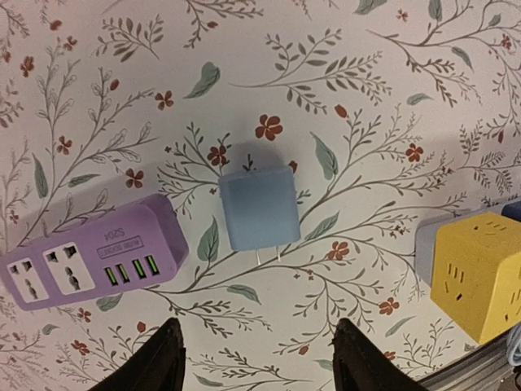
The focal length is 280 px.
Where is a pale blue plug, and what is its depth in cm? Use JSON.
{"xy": [259, 199], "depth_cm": 14.9}
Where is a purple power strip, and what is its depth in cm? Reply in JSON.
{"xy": [133, 248], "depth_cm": 14.7}
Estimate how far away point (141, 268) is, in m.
0.15
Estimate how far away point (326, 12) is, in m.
0.15
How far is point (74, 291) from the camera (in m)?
0.15
